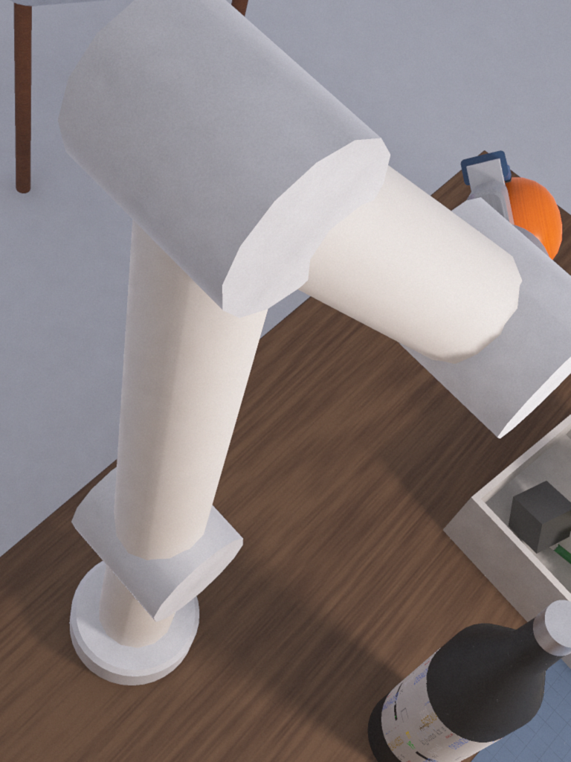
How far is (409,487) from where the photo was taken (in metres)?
0.984

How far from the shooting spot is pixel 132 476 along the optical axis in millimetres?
552

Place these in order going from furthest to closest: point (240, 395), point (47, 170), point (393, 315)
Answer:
point (47, 170), point (240, 395), point (393, 315)

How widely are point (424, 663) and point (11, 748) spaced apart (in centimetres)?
33.1

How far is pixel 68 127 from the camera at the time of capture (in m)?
0.347

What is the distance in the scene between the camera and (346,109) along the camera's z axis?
0.336 m

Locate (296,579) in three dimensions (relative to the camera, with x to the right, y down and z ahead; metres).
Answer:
(0.010, 0.182, 0.906)

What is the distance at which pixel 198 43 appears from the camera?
0.327 metres

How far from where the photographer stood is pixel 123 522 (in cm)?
62.3

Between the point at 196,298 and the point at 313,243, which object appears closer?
the point at 313,243

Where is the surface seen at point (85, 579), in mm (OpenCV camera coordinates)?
(-167, 166, 828)

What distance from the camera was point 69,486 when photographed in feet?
5.263

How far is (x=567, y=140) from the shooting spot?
7.689ft

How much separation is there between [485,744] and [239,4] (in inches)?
54.10

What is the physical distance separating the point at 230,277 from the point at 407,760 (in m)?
0.585

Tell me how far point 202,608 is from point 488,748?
27.8 cm

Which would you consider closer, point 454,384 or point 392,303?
point 392,303
